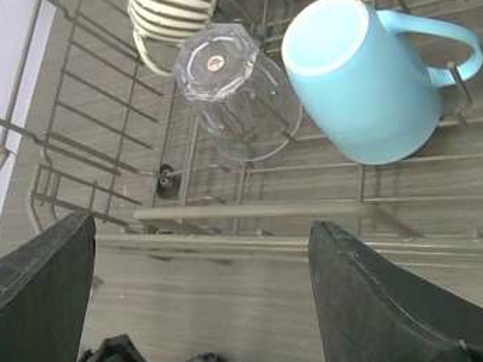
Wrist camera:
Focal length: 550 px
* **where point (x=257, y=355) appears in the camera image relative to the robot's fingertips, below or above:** Below
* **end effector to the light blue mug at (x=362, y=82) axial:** 16.5 cm
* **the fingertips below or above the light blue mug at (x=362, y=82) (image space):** Below
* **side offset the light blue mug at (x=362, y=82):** Right 9.1 cm
